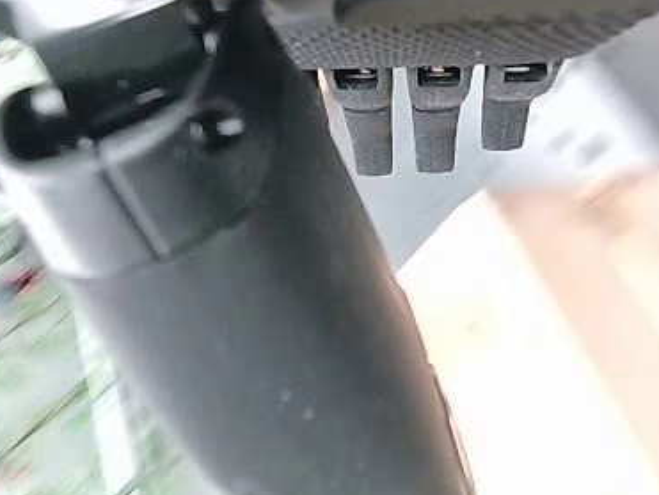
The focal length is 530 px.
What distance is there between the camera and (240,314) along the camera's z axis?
6.8 centimetres

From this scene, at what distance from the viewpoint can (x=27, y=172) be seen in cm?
5.7

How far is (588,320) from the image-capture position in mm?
231

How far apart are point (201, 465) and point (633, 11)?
0.282 feet

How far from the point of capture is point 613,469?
20.2 centimetres

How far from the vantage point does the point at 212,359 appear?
0.07 m

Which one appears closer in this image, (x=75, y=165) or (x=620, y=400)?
(x=75, y=165)

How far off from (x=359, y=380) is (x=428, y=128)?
9.1 centimetres

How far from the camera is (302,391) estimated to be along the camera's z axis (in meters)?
0.08

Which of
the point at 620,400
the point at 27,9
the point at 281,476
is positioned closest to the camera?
the point at 27,9

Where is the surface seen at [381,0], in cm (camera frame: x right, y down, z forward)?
(0.6, -2.7, 5.7)

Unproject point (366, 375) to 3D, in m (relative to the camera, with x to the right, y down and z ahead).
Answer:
(0.006, 0.019, 0.082)

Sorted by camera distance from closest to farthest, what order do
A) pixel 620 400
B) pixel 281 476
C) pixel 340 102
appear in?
pixel 281 476 < pixel 340 102 < pixel 620 400

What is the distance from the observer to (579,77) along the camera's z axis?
336 millimetres

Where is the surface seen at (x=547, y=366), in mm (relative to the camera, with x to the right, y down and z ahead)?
(91, 49, 218)

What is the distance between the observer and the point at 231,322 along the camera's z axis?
0.07 meters

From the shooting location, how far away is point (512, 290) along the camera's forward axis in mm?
237

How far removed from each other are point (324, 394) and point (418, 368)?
2.2cm

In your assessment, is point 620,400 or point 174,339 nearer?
point 174,339

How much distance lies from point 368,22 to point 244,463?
65 mm

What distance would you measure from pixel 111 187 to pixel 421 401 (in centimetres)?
6.3

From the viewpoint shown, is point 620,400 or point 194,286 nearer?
point 194,286

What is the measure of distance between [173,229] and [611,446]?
210mm
